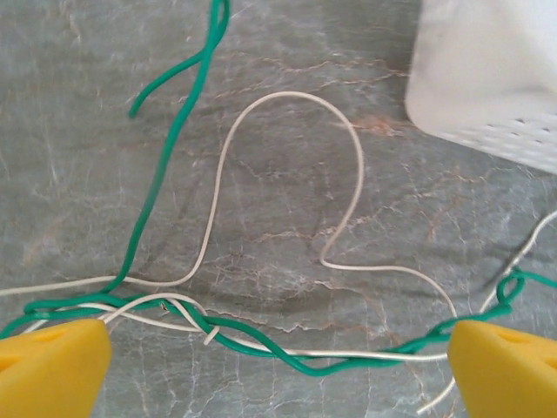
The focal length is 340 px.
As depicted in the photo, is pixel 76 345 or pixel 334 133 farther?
pixel 334 133

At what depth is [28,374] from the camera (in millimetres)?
66

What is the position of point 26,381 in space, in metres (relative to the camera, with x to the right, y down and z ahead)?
(-0.048, 0.033, 0.066)

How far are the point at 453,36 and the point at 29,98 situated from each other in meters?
0.171

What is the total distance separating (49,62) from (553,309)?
0.276 metres

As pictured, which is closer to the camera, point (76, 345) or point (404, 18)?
point (76, 345)

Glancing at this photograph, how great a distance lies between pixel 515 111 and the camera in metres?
0.108

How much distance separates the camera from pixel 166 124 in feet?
0.519

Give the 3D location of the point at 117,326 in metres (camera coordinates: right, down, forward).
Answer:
(-0.067, 0.049, 0.144)

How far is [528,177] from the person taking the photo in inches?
7.32

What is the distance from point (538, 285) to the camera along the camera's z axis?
0.179 meters

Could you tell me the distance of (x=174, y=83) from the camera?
0.161m

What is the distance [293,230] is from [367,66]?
9.5 cm

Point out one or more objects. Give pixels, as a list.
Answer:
- white cable (294, 94)
- green cable (273, 351)

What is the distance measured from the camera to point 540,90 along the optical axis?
88 millimetres

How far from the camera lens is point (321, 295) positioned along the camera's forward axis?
16.0cm

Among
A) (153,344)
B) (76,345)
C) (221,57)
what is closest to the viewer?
(76,345)

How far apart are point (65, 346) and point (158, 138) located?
102mm
